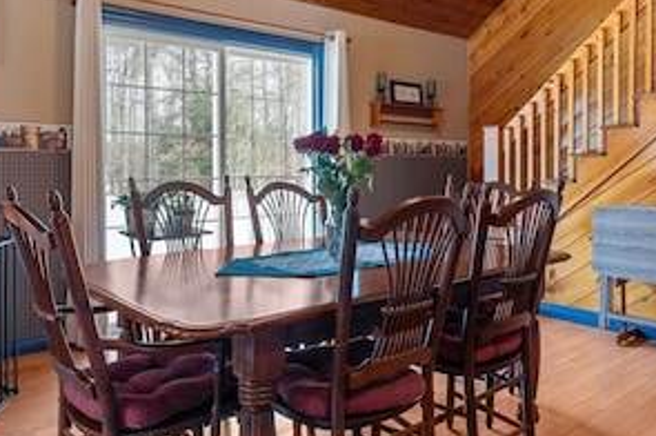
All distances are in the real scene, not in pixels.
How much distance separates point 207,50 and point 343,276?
10.4ft

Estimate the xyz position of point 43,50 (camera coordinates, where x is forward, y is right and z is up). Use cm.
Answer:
(360, -164, 97)

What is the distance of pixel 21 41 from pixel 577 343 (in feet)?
12.4

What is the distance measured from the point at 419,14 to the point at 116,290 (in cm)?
436

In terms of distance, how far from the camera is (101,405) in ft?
5.69

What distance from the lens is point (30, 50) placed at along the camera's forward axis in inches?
140

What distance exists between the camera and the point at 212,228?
450cm

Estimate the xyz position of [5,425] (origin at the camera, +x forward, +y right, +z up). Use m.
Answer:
(2.85, -1.40, -0.89)

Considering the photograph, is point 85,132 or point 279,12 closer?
point 85,132

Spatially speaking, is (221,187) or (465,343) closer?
(465,343)

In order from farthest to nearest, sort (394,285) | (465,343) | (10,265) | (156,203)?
(10,265)
(156,203)
(465,343)
(394,285)

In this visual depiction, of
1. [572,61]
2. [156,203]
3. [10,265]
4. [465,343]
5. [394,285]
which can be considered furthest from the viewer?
[572,61]

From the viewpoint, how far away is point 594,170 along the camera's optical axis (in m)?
4.33

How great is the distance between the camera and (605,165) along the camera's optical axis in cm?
427

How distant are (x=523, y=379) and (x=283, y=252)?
107cm

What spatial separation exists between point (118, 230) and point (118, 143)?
0.62 metres

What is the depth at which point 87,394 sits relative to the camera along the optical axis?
1.82 metres

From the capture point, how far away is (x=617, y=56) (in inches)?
168

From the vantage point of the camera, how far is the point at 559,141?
4.54 m

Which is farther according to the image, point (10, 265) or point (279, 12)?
point (279, 12)

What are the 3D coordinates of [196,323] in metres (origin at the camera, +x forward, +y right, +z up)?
(1.55, -0.31, -0.25)

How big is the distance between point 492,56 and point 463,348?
4423 mm

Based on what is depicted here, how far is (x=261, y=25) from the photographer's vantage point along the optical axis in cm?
454
